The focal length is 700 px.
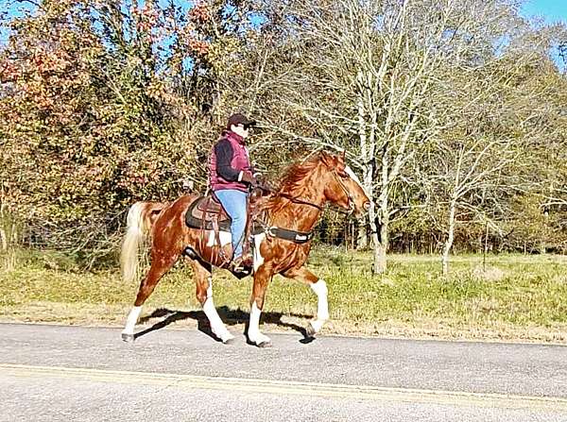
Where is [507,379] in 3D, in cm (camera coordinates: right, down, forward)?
(218, 164, 682)

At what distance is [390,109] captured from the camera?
66.7 ft

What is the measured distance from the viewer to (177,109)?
20.5m

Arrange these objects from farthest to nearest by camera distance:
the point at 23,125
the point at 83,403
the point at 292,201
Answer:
the point at 23,125 → the point at 292,201 → the point at 83,403

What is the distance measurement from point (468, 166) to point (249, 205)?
557 inches

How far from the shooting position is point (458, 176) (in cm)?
2162

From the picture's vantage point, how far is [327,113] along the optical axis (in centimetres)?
2020

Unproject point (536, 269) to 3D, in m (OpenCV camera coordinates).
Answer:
(8.66, 2.01, 24.08)

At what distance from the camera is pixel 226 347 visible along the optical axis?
8820 mm

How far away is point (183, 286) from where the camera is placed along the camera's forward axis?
1922 cm

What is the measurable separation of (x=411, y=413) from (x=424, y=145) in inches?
629

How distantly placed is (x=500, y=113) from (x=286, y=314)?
12384 millimetres

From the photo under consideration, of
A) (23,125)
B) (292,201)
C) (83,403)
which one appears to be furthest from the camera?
(23,125)

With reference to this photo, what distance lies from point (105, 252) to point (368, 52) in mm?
10173

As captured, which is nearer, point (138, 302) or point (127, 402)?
point (127, 402)

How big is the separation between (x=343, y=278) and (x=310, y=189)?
9.59 meters

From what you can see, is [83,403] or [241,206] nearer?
[83,403]

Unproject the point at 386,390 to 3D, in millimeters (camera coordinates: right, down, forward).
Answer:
(942, 1635, 6398)

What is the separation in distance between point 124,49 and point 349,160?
7.31m

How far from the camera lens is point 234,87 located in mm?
21078

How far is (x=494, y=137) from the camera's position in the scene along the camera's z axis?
21.9 metres

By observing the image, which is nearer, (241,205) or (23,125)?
(241,205)

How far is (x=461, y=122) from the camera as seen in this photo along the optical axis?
20.7 m
